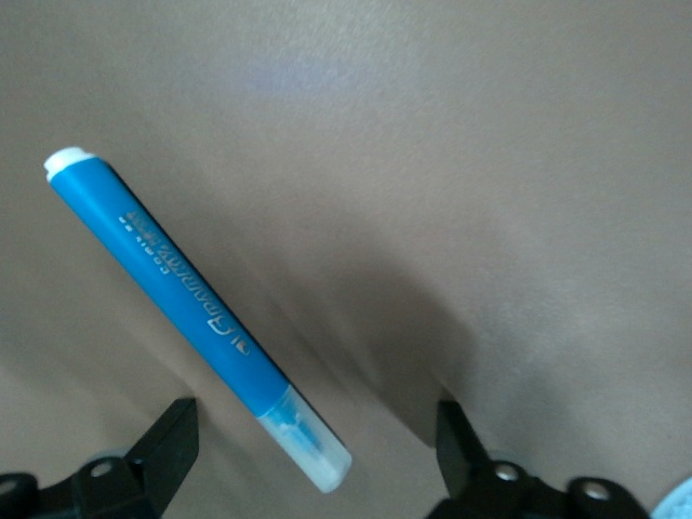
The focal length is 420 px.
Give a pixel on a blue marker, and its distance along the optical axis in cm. column 196, row 316, 13 cm
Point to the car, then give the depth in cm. not in view
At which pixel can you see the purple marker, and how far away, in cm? not visible
